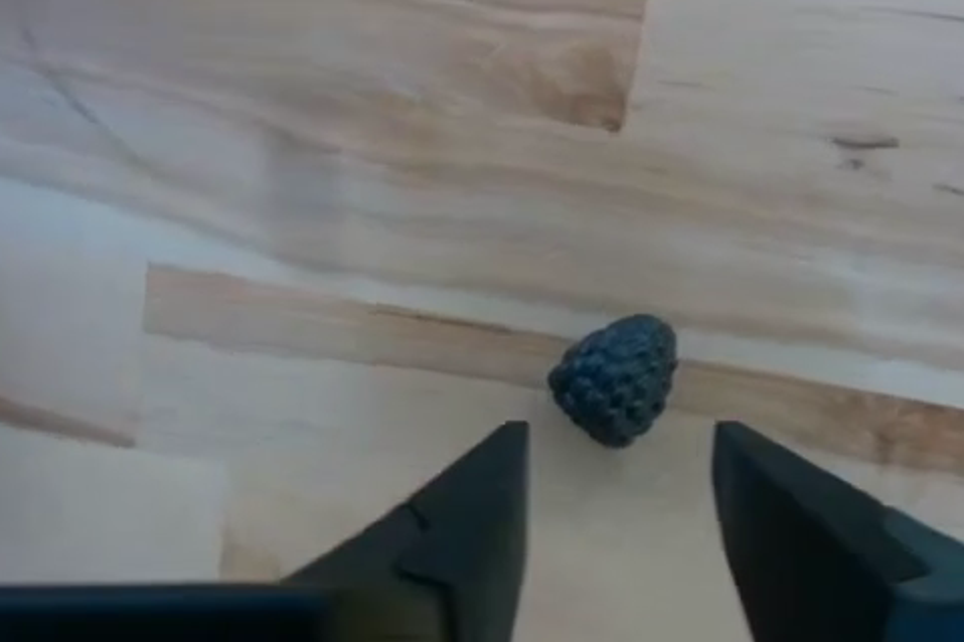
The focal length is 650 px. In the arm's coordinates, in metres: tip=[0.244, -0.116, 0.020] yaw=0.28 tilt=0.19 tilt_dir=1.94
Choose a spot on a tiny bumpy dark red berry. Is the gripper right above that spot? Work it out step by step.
Tiny bumpy dark red berry: at (614, 379)
Going straight down, the gripper lands at: (629, 427)
Gap right in the picture ~ -0.004 m
Gap up in the picture ~ 0.009 m
Picture right, in the arm's axes = (cos(yaw), sin(yaw)) = (cos(0.28), sin(0.28)) = (0.961, 0.276)
Picture up, in the arm's axes = (-sin(yaw), cos(yaw)) = (-0.276, 0.961)
Move = gap right * picture right + gap up * picture up = -0.004 * (0.961, 0.276) + 0.009 * (-0.276, 0.961) = (-0.006, 0.008) m
New position = tip + move = (0.244, -0.116) + (-0.006, 0.008) = (0.238, -0.108) m
Distance to move = sqrt((-0.006)**2 + 0.008**2) = 0.010 m
Lined up (within 0.02 m)? 0.010 < 0.02, so yes
